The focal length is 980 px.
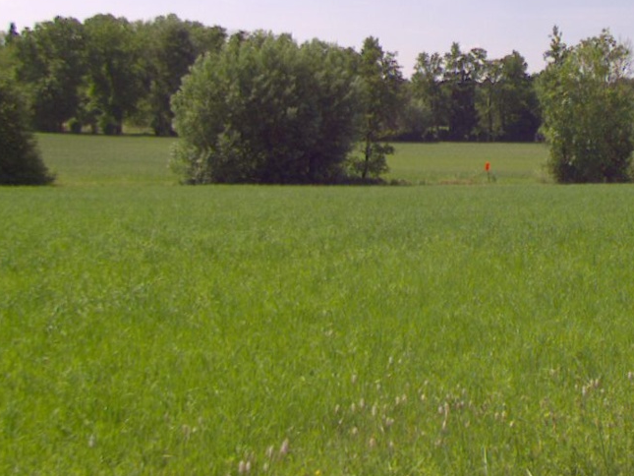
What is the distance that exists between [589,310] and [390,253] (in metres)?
4.61

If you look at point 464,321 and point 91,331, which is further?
point 464,321

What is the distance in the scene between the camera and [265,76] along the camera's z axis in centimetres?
7222

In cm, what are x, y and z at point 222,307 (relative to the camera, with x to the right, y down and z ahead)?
(-72, 52, 788)

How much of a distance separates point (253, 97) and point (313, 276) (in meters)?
63.5

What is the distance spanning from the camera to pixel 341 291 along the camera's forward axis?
8.86 metres

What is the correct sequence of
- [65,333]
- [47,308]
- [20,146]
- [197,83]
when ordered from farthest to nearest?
[197,83] > [20,146] > [47,308] > [65,333]

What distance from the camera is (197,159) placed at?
69.4 meters

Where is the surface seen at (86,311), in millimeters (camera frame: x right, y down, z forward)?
(-1749, 533, 7823)

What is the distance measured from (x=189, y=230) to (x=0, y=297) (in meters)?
8.35

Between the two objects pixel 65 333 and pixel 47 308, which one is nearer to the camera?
pixel 65 333

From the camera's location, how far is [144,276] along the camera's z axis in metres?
10.4

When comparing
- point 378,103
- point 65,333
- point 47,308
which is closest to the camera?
point 65,333

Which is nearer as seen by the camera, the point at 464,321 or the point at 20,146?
the point at 464,321

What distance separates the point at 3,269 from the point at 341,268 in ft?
12.6

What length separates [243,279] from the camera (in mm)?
10306

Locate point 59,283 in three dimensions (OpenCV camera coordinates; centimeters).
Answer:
(-230, 38, 925)

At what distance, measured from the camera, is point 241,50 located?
2828 inches

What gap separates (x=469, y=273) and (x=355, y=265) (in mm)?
1256

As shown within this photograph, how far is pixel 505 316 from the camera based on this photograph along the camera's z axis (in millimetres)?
8094

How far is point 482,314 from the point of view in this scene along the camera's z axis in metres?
8.23

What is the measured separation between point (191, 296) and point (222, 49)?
6456 centimetres

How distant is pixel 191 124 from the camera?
70535 mm
